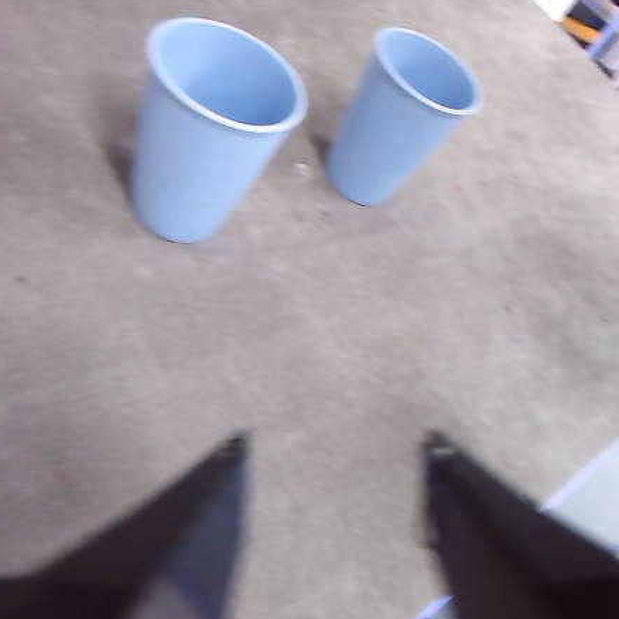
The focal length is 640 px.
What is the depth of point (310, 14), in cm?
62.2
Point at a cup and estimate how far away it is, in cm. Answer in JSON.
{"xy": [222, 98], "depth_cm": 38.1}
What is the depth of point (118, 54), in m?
0.464
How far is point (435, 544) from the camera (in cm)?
12.1
